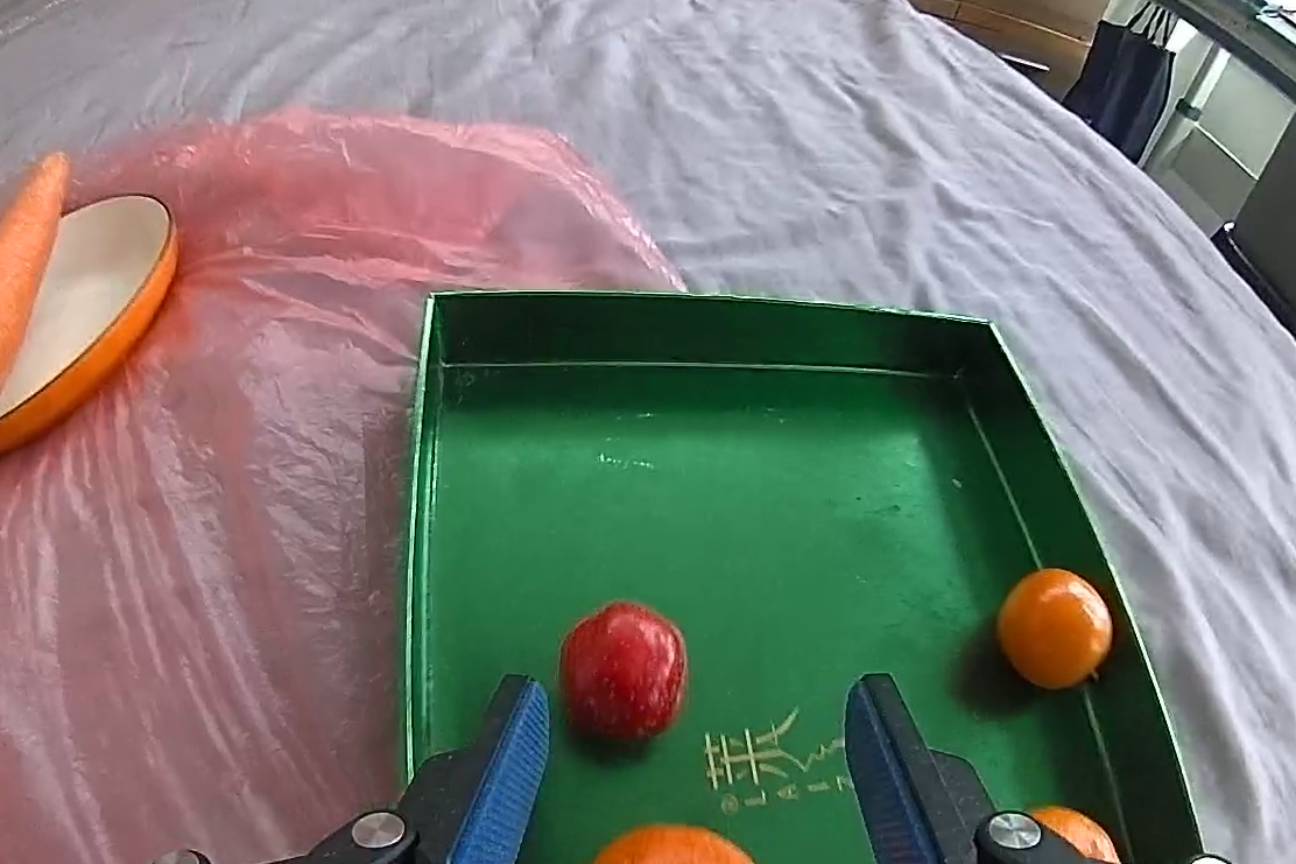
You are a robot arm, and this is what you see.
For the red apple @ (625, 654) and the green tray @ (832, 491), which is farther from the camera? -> The green tray
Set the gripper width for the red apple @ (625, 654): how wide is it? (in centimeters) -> Around 3.1cm
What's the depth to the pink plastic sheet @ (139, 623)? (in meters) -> Around 0.166m
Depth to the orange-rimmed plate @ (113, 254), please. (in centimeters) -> Around 24.7cm
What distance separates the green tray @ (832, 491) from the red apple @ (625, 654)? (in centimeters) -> Around 11.0cm
